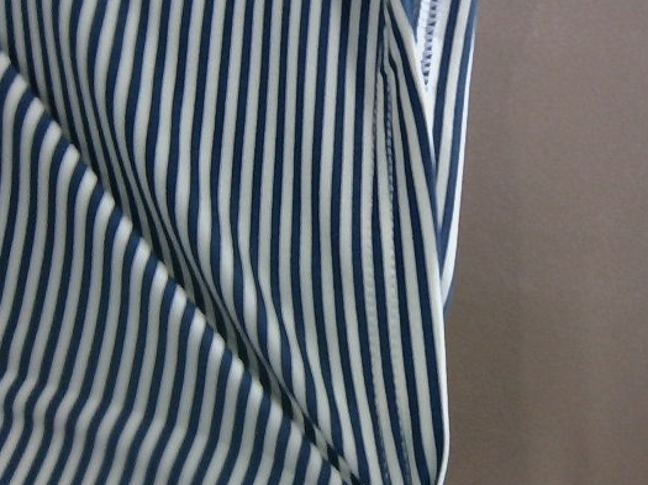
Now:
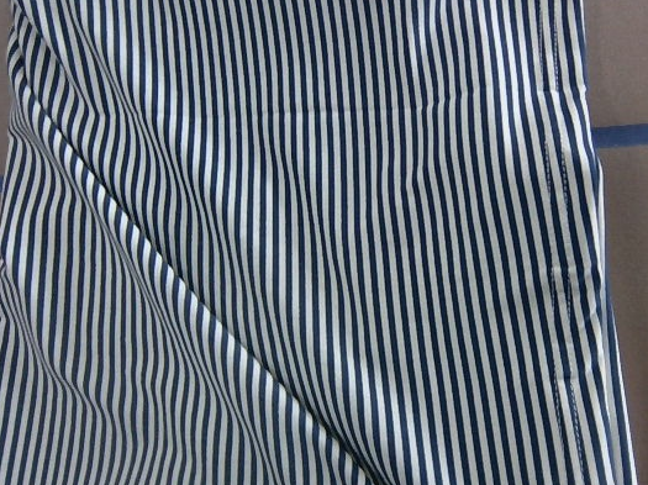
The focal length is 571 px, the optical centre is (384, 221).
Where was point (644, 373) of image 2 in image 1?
[512, 125]
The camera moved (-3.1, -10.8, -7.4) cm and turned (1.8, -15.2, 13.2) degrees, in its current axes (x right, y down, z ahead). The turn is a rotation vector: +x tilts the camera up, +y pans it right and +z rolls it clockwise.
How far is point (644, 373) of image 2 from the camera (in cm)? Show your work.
Same point in image 1: (512, 125)
Lens distortion: small
Corrected for the turn = (512, 125) rotated by (-1.8, 15.2, -13.2) degrees = (656, 87)
Parallax in y = 87 - 373 = -286 px
Pixels from centre = 87 - 221 = -134 px
Depth = (focal length * move down - pixels from centre * move ahead) / parallax = (571 * (-10.8) - (-134) * (-7.4)) / (-286) = (-6166.8 - 991.6) / (-286) = -7158.4 / (-286) = 25.0 cm
